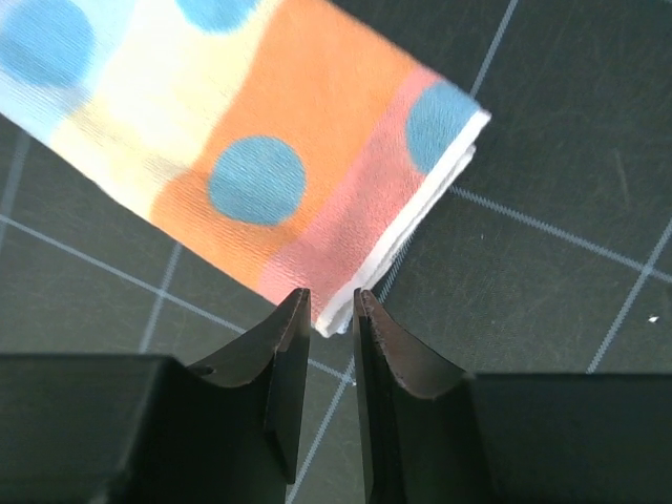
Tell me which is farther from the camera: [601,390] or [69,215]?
[69,215]

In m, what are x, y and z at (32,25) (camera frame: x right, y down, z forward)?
(-0.146, -0.108, 0.194)

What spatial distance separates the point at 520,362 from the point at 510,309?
27mm

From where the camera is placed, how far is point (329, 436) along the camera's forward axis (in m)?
0.217

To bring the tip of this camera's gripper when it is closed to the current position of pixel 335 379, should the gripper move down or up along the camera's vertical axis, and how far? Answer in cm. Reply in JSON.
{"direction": "down", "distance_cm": 4.8}

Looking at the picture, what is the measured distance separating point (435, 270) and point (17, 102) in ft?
0.706

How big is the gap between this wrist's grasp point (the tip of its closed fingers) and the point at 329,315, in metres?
0.034

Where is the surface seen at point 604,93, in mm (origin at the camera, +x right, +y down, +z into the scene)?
(118, -69, 179)

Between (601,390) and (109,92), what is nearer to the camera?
(601,390)

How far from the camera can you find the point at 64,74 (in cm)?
19.5

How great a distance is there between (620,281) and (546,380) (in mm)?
190

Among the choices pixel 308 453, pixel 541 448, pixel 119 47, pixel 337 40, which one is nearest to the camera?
pixel 541 448

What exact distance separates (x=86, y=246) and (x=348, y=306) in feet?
0.498

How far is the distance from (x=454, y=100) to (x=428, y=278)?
8.2 cm

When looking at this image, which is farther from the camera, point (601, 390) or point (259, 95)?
point (259, 95)

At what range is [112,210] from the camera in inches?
8.68

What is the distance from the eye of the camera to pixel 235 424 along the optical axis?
52 millimetres

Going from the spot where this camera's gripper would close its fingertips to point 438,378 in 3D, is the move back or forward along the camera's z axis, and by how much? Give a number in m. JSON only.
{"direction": "back", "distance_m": 0.076}

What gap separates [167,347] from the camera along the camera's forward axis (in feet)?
0.737

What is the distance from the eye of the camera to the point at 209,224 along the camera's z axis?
18.5 cm

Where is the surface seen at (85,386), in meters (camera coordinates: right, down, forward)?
(-0.021, 0.011, 0.033)

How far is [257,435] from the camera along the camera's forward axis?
2.38 inches

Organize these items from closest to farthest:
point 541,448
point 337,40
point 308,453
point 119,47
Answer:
point 541,448 < point 337,40 < point 119,47 < point 308,453

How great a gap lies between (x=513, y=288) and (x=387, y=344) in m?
0.124

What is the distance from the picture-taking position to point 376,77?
0.546 ft

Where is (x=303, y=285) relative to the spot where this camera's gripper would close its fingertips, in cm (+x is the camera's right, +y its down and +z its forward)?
(-1.2, -0.3, 3.3)

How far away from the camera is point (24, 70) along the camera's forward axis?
7.63 inches
